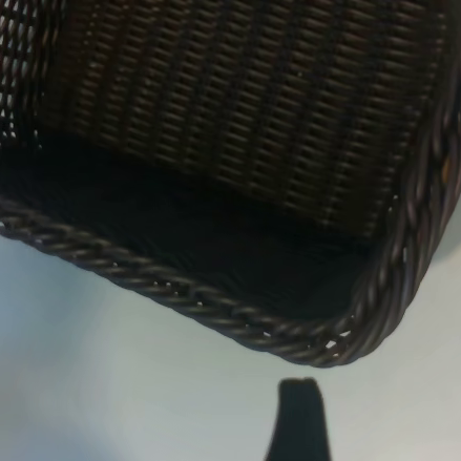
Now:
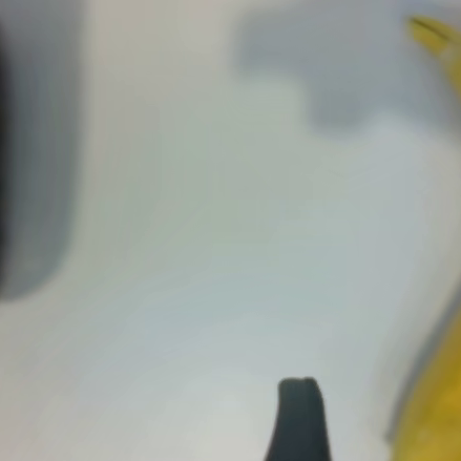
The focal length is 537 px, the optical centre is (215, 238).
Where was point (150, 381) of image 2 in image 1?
[374, 399]
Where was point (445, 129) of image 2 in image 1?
out of view
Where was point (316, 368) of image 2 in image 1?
out of view
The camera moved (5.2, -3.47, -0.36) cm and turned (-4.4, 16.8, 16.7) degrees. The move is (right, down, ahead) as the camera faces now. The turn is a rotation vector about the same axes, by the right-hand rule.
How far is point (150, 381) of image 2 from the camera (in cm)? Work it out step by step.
Match in image 1: (374, 399)
Lens distortion: small
With the camera's turn undone = (374, 399) rotated by (4.4, -16.8, -16.7) degrees = (244, 322)
Parallax in x = 244 - 150 = 94 px
Pixels from centre = 244 - 215 = 29 px
Depth = (focal length * move right - pixels from centre * move ahead) / parallax = (537 * 5.2 - 29 * (-0.36)) / 94 = (2792.4 - (-10.44)) / 94 = 2802.84 / 94 = 29.8 cm
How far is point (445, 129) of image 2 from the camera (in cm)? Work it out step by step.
Match in image 1: out of view, so can't triangulate
Estimated depth ≈ 28.5 cm
